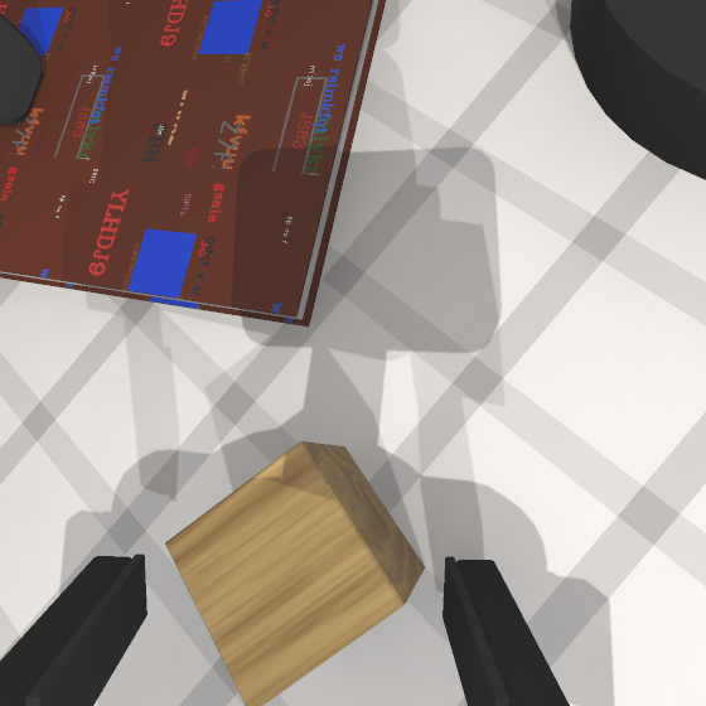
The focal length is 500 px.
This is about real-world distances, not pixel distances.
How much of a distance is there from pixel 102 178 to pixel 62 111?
0.108 feet

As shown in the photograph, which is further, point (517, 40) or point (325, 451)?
point (517, 40)

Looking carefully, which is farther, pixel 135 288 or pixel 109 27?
pixel 109 27

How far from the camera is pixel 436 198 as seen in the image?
0.136 metres

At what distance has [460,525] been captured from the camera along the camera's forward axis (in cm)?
11.7

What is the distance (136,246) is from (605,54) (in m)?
0.130

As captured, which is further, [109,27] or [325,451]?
[109,27]

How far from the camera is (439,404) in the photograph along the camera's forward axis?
0.408ft

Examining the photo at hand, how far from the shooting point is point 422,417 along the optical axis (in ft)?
0.409

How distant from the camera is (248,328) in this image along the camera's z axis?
14.2 cm

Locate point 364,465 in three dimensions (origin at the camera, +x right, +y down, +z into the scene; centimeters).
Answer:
(0.3, 2.8, 12.6)

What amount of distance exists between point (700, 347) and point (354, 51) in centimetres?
11.7

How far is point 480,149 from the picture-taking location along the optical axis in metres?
0.136

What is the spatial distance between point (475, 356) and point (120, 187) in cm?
11.5

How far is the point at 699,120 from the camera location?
107mm

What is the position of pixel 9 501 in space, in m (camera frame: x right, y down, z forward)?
(-0.102, 0.044, 0.149)

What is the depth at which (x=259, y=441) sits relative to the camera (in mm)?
134
